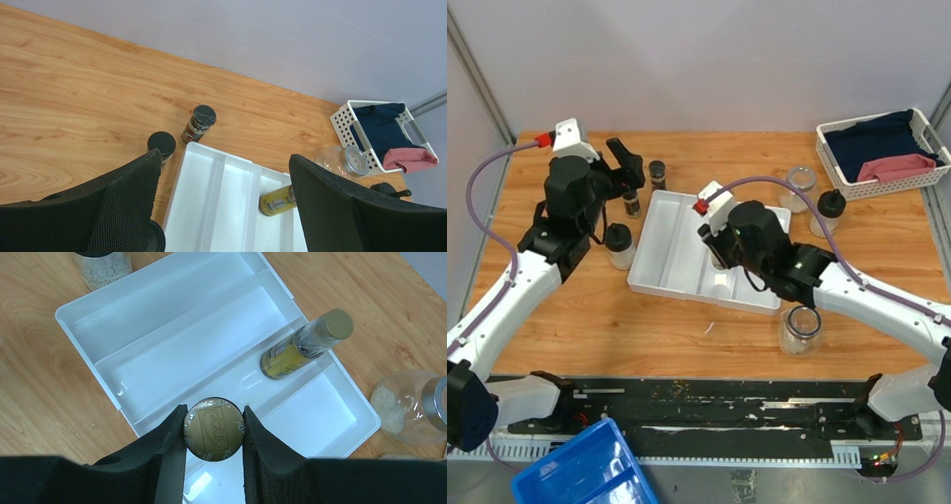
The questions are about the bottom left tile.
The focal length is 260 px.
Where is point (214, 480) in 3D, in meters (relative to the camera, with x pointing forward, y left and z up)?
(0.328, 0.011, -0.129)

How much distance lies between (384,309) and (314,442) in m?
0.265

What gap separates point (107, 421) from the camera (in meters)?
0.319

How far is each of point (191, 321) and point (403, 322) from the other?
1.192 feet

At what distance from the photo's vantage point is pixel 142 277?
1.112 feet

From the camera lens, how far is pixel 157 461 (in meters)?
0.085

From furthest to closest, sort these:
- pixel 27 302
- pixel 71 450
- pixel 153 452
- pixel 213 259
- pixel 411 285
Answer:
pixel 411 285 → pixel 213 259 → pixel 27 302 → pixel 71 450 → pixel 153 452

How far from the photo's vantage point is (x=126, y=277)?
0.322 m

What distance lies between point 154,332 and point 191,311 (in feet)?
0.188

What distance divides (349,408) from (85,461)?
359mm

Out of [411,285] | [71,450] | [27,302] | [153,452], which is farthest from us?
[411,285]

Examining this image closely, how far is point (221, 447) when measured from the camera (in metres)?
0.118

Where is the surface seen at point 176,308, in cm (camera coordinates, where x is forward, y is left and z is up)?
(36.4, 6.5, 9.5)

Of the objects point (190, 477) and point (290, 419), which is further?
point (290, 419)

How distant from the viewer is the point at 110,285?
0.315 m

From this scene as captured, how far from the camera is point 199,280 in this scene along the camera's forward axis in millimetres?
379

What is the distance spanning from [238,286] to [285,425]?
0.209 m

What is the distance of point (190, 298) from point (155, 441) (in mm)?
309

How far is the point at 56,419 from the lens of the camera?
30.8 centimetres

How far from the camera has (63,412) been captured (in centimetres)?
31.1

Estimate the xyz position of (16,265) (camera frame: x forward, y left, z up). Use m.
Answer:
(0.332, 0.261, 0.142)

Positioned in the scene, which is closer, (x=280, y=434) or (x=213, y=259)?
(x=280, y=434)
